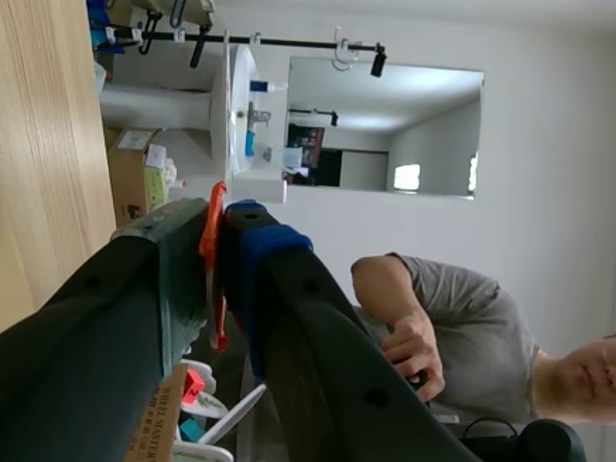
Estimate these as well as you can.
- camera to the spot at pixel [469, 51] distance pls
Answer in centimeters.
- 254.0 cm.
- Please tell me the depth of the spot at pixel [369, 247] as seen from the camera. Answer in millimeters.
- 2660 mm.
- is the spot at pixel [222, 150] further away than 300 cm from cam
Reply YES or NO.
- NO.
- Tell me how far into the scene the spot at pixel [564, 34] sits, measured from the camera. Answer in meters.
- 2.539 m.
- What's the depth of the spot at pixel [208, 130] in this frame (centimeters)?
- 237.0 cm.
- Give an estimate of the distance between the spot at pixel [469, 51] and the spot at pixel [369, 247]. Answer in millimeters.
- 1016 mm.
